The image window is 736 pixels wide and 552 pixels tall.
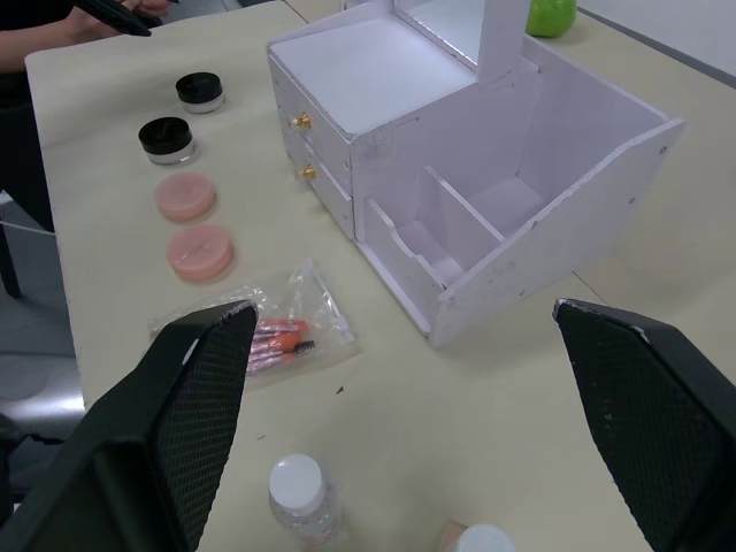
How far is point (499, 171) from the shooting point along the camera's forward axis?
42.4 centimetres

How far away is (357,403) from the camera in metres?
0.320

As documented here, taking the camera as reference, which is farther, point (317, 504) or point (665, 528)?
point (317, 504)

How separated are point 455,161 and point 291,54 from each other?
0.550 feet

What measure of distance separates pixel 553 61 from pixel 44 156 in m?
0.524

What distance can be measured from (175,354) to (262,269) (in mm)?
332

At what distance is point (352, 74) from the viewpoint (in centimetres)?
36.0

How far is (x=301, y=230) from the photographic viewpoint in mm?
423

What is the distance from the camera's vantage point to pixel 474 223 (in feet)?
1.088

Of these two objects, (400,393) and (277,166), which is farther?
(277,166)

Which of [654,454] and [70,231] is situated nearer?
[654,454]

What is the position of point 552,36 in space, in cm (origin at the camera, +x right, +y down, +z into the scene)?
(26.4, -33.1, 63.6)

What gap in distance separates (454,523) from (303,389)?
132 mm

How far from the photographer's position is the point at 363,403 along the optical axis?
320 millimetres

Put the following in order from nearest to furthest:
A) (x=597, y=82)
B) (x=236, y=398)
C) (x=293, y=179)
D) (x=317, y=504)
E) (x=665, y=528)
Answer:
(x=665, y=528) → (x=236, y=398) → (x=317, y=504) → (x=597, y=82) → (x=293, y=179)

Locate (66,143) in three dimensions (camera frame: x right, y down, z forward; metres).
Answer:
(-0.343, -0.144, 0.512)

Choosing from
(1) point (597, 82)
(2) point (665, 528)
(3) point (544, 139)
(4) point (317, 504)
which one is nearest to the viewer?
(2) point (665, 528)

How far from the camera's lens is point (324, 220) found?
1.417 feet

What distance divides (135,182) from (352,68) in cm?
26.2

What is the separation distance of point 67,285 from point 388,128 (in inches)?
11.92

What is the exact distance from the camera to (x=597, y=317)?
8.5cm

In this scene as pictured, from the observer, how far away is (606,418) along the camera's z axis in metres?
0.082

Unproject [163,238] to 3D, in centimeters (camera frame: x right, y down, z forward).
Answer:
(-18.9, -2.9, 42.0)
